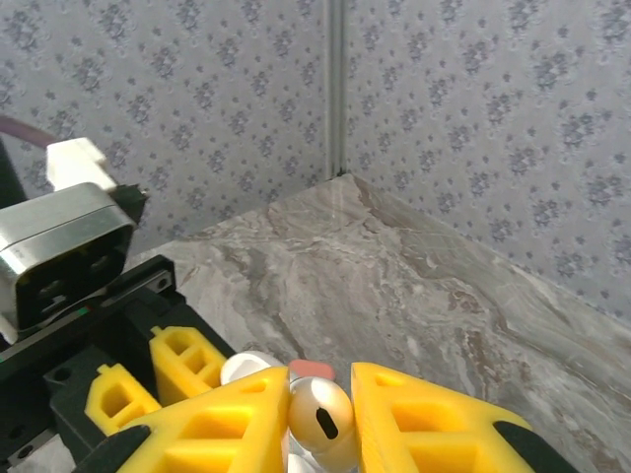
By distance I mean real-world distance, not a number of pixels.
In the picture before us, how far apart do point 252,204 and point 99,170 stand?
2.401 feet

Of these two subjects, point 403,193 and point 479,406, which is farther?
point 403,193

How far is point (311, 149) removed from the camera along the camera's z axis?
0.907 meters

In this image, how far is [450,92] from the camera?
644 millimetres

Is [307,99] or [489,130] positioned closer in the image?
[489,130]

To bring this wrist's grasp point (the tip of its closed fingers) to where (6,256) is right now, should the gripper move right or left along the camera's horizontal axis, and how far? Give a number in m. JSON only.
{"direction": "left", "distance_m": 0.089}

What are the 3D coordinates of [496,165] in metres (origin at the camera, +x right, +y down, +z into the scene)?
(0.292, -0.117, 0.622)

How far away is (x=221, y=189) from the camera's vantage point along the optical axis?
2.662 ft

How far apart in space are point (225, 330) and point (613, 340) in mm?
527

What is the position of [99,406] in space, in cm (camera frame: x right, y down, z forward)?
(-8.0, 6.3, 14.0)

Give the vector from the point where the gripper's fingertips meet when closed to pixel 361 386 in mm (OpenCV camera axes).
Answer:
(8, -5, -15)

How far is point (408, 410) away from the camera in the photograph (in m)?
0.071

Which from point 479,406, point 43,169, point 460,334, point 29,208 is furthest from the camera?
point 43,169

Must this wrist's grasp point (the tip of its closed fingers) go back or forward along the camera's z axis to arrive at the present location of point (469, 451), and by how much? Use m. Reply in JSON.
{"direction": "back", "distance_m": 0.035}

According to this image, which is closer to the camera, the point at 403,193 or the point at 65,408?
the point at 65,408

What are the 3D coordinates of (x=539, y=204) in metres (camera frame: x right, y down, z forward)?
(0.343, -0.050, 0.588)

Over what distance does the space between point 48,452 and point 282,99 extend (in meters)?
0.683

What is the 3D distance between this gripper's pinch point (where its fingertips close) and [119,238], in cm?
9.0

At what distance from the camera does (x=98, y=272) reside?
0.143 m

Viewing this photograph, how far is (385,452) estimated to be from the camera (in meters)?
0.057

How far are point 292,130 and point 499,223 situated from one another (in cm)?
46.5

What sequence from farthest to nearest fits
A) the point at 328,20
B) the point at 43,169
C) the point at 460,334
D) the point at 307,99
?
the point at 307,99 → the point at 328,20 → the point at 43,169 → the point at 460,334

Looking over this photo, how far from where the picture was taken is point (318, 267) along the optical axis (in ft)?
2.123

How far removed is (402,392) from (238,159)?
774mm

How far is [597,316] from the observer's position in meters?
0.543

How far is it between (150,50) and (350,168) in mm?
499

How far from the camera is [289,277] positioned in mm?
628
